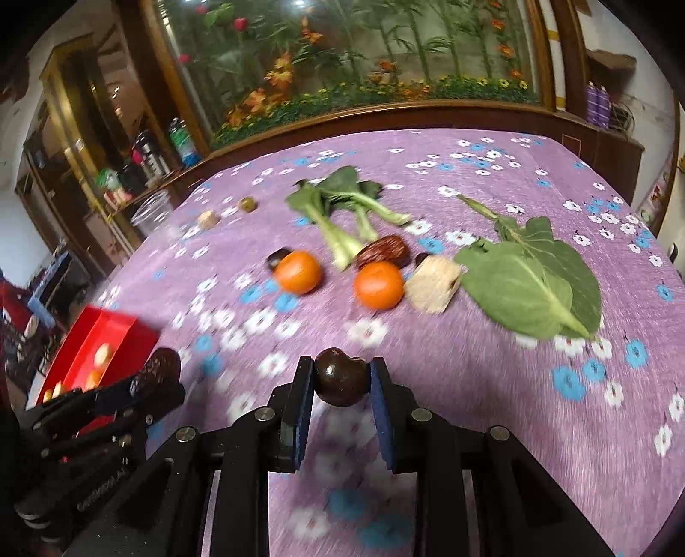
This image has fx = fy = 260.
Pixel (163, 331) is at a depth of 23.2 centimetres.
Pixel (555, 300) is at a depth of 13.4 centimetres.
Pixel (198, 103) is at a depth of 101.0 centimetres.
